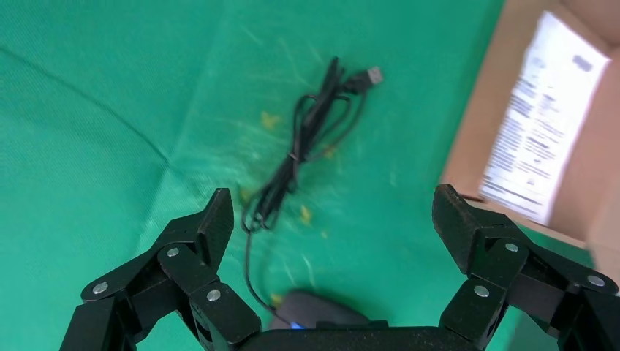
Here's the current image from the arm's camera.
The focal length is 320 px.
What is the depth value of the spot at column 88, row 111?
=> 20.6 cm
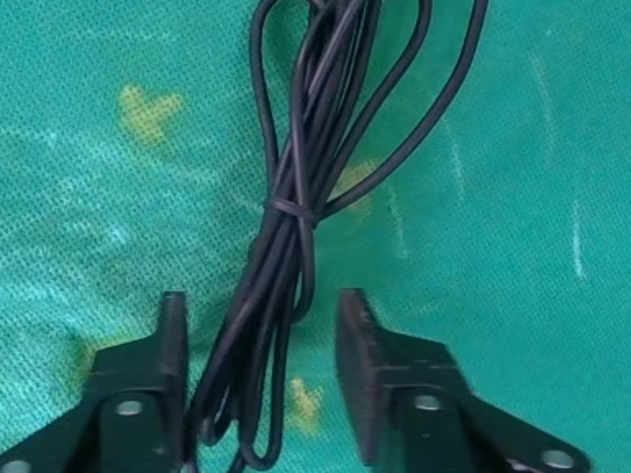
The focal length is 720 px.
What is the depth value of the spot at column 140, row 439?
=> 9.2 cm
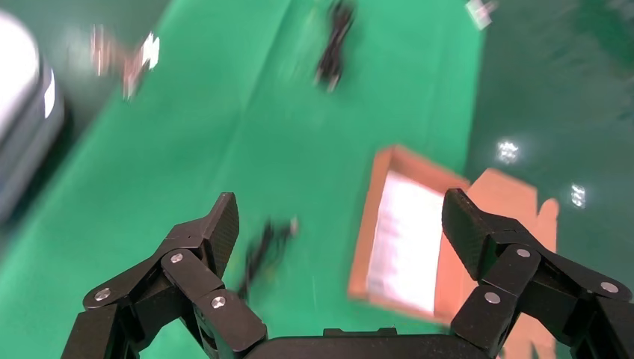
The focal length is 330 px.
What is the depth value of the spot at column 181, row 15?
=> 47.6 cm
